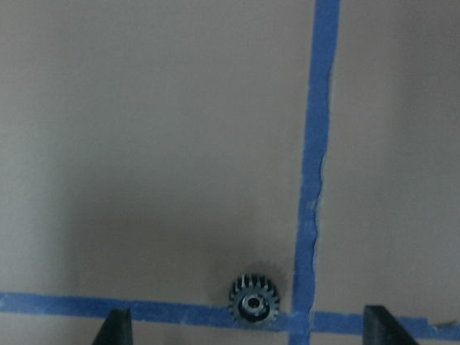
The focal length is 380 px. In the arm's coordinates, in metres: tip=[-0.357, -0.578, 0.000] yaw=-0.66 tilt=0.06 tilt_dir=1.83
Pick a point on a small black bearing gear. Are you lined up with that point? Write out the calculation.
Small black bearing gear: pixel (254, 295)
Where the gripper would land: (244, 309)
Error right in the image ≈ 0.004 m
Error up in the image ≈ 0.006 m
Image right, in the arm's axes = (cos(yaw), sin(yaw)) = (cos(-0.66), sin(-0.66)) = (0.790, -0.613)
Image up, in the arm's axes = (-sin(yaw), cos(yaw)) = (0.613, 0.790)
Move = error right × image right + error up × image up = 0.004 × (0.790, -0.613) + 0.006 × (0.613, 0.790) = (0.007, 0.002) m
New position = tip + move = (-0.357, -0.578) + (0.007, 0.002) = (-0.350, -0.576) m
Distance to move = √(0.007² + 0.002²) = 0.007 m
Lined up (within 0.02 m)? 0.007 < 0.02, so yes
